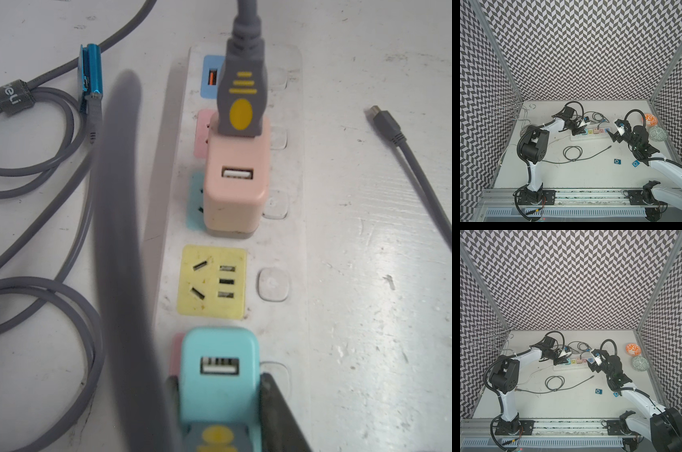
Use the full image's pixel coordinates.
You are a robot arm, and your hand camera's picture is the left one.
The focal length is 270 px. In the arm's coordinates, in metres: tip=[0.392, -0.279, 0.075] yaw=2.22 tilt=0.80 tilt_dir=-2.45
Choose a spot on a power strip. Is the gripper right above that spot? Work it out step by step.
Power strip: pixel (292, 241)
Where the gripper would land: (212, 361)
Offset right in the image: about 0.045 m
Offset up in the image: about 0.058 m
Image right, in the arm's axes = (cos(yaw), sin(yaw)) = (cos(2.22), sin(2.22)) = (-0.605, 0.797)
Image up, in the arm's axes = (-sin(yaw), cos(yaw)) = (-0.797, -0.605)
Move = offset right * image right + offset up * image up = 0.045 * (-0.605, 0.797) + 0.058 * (-0.797, -0.605) = (-0.073, 0.001) m
Target = tip + move = (0.392, -0.279) + (-0.073, 0.001) = (0.319, -0.278) m
Length of the move = sqrt((-0.073)^2 + 0.001^2) = 0.073 m
Lined up (within 0.02 m)? 0.073 >= 0.02, so no
